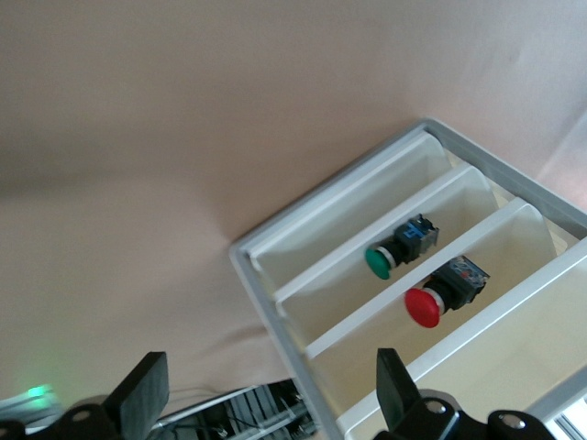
Q1. Find the depth of the green-capped button located at [402, 251]. In cm, please. Just the number.
A1. 38

Q2. How far into the scene is the spot at [155, 64], counting from the camera? In cm, please. Just the number.
A2. 25

Q3. Give the 3D distance separating the green-capped button located at [402, 251] and the spot at [548, 197]. In cm, please. Just the number.
A3. 14

